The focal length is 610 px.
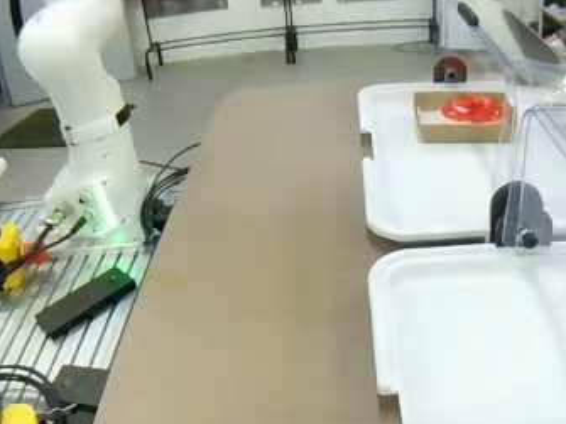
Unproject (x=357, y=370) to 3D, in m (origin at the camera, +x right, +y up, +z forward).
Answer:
(0.060, -0.132, 0.495)

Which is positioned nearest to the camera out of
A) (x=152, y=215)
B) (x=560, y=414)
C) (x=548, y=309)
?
(x=560, y=414)

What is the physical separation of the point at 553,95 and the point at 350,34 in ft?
13.13

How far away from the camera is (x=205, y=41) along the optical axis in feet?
14.46

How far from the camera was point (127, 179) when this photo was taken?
3.308 ft

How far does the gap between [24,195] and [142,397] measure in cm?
272.3

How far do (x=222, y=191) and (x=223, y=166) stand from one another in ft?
0.26

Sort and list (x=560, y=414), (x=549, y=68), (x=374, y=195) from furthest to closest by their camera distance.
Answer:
(x=374, y=195)
(x=549, y=68)
(x=560, y=414)

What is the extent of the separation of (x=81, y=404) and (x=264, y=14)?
3971mm

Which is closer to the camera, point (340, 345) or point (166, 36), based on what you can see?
point (340, 345)

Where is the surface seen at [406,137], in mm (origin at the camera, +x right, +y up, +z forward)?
(173, 108, 857)

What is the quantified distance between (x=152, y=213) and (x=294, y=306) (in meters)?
0.49

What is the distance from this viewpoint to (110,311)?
855mm

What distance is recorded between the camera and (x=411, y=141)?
0.85 meters

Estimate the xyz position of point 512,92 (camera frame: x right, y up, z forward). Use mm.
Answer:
(211, 117, 541)

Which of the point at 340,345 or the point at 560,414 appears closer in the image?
the point at 560,414

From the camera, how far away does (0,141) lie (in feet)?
12.13

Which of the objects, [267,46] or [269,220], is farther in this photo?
[267,46]

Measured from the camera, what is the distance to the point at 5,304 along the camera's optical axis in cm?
90.3

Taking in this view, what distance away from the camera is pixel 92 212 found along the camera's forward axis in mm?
987

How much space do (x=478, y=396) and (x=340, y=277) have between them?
0.20 metres

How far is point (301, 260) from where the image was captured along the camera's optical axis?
0.64 meters

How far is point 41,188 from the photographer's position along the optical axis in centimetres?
295.7
